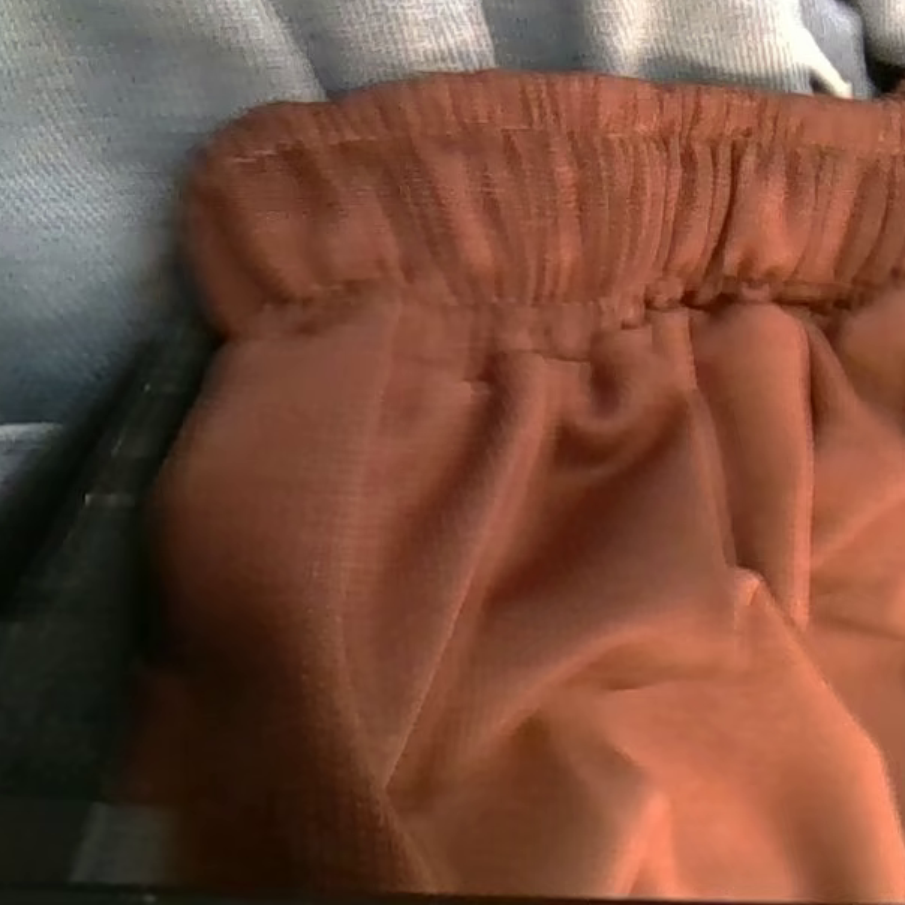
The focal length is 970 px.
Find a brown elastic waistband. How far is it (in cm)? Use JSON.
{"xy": [586, 188], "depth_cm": 12.9}
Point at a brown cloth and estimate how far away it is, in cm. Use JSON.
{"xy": [556, 606], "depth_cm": 12.3}
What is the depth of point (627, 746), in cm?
12.7
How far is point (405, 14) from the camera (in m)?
0.124
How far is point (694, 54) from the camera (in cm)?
15.3
